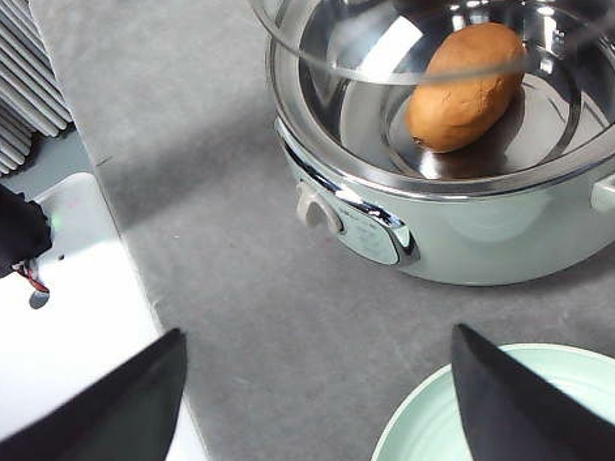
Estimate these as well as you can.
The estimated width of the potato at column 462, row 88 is 2.2 inches.
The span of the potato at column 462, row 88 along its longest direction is 3.5 inches.
